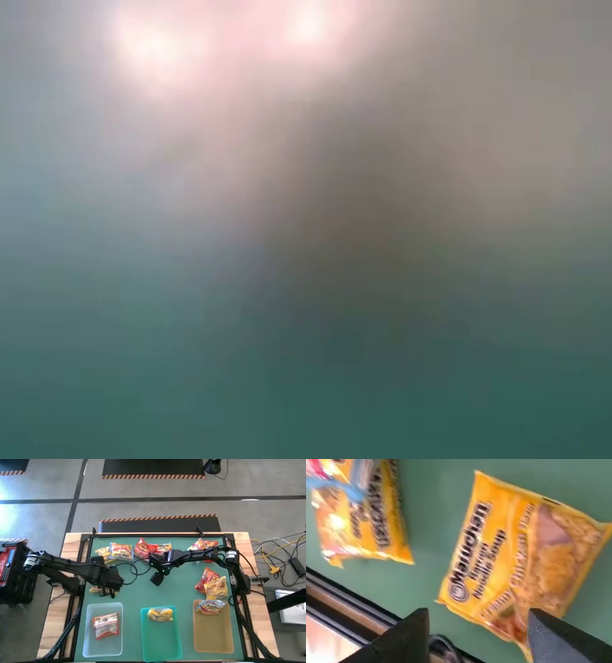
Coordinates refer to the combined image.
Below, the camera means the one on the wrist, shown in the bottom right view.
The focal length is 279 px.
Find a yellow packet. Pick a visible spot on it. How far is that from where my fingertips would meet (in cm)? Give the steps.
Where the fingertips would meet: pixel (479, 620), depth ≈ 11.0 cm
Yellow packet: pixel (523, 565), depth ≈ 23.2 cm
Forward = object depth - fingertip depth = 23.2 - 11.0 = 12.2 cm
Right of the fingertips ≈ 4.8 cm
Down from the fingertips ≈ -2.5 cm
Straight-line distance = sqrt(forward^2 + right^2 + down^2) = sqrt(12.2^2 + 4.8^2 + (-2.5)^2) = 13.3 cm
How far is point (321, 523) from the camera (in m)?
0.32
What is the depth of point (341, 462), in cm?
24.3
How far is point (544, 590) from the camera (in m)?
0.23
